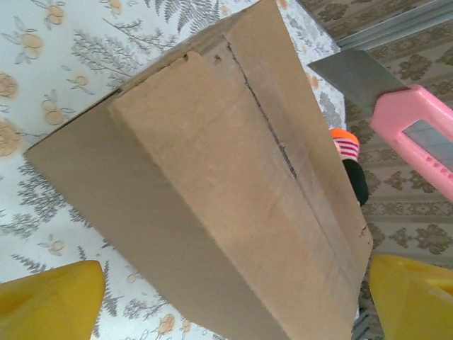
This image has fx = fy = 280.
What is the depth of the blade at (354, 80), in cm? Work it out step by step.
Actual size ≈ 1.8 cm
Edges: (344, 94), (373, 58)
Size in the image = √((373 - 344)² + (94 - 58)²) = 46 px
Distance = focal length · actual size / size in the image = 280 · 1.8 / 46 = 11.0 cm
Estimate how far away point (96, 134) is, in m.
0.115
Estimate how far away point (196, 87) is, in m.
0.117
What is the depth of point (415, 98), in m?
0.104
